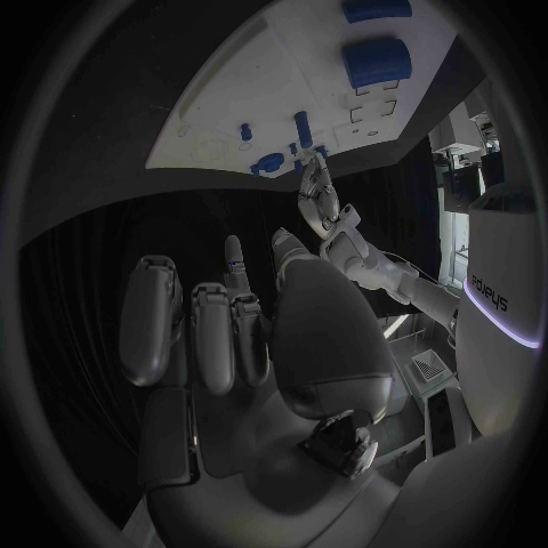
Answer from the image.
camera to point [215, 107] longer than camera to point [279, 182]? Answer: No
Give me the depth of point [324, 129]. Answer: 22.4 centimetres
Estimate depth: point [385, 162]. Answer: 47.4 centimetres
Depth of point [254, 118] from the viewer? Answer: 14.7 centimetres
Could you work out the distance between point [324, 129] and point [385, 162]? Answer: 48.6 centimetres
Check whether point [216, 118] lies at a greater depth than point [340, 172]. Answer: No
